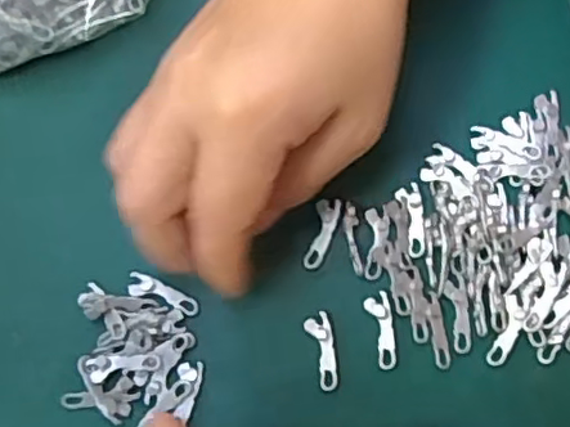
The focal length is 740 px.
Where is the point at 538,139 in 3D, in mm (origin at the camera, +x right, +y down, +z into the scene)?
(101, -29, 290)

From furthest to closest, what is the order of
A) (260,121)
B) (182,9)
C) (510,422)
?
(182,9) > (510,422) > (260,121)

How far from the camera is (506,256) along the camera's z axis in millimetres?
277

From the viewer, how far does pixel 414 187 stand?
0.946ft

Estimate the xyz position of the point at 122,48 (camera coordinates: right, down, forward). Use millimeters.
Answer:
(-67, -68, 310)

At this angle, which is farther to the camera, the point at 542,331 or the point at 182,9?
the point at 182,9

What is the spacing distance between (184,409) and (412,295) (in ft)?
0.32

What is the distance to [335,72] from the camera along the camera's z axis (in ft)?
0.74

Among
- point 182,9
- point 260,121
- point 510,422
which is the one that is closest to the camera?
point 260,121

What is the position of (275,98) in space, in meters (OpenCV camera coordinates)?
(-0.003, -0.034, 0.219)

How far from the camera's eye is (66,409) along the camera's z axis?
0.28 metres

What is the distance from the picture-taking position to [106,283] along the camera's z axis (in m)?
0.29

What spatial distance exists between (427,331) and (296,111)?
10.7cm

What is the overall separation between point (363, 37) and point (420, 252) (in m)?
0.09

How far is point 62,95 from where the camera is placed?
30.7 cm

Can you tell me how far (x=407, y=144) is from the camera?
29.5 centimetres

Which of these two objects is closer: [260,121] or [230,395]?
[260,121]

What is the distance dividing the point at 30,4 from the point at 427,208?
17.6 centimetres

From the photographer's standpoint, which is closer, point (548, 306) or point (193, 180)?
point (193, 180)

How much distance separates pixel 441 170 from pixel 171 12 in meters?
0.13

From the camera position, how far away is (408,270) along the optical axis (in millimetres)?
283

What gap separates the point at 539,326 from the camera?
276 millimetres

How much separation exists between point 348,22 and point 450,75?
8.9 centimetres
